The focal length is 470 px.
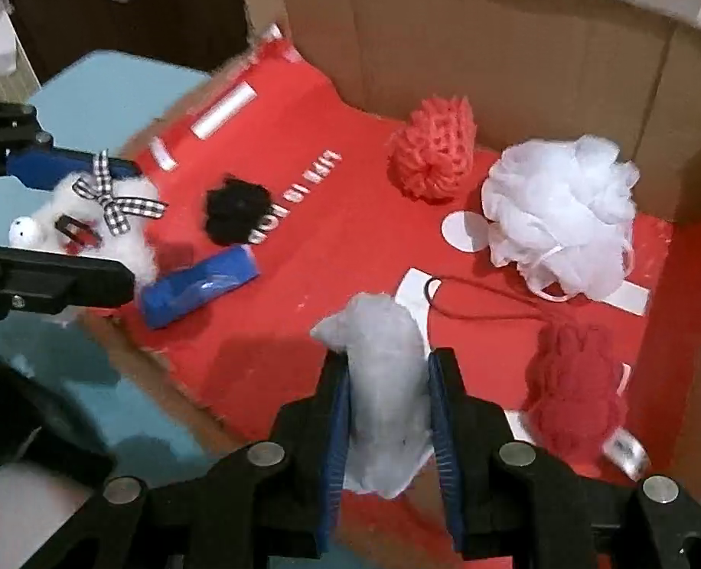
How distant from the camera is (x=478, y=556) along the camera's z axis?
67 mm

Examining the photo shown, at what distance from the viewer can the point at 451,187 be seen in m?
0.28

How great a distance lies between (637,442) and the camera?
17.3 cm

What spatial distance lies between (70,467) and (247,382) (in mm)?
109

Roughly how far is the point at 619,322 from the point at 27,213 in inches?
19.04

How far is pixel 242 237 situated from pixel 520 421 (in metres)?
0.20

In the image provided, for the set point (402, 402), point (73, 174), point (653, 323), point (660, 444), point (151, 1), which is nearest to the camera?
point (402, 402)

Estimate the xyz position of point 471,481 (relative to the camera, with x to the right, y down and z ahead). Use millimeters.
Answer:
(20, 34, 74)

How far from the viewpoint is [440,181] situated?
274 mm

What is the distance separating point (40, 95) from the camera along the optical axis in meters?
0.51

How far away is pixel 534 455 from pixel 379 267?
0.21m

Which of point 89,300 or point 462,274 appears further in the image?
point 462,274

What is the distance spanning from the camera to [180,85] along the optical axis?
450 millimetres

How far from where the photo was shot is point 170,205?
0.31 metres

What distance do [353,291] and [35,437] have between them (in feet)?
0.62

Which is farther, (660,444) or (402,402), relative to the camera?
(660,444)

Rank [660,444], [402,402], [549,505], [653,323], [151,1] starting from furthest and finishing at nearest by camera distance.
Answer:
1. [151,1]
2. [653,323]
3. [660,444]
4. [402,402]
5. [549,505]

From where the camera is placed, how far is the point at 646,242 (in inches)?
10.33

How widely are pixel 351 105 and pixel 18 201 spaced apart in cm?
34.0

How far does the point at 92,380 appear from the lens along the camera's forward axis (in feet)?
0.86

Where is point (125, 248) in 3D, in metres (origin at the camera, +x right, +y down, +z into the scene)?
(-0.078, -0.011, 0.150)

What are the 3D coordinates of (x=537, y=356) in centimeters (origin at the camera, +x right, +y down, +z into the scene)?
(9.8, 4.0, 23.5)
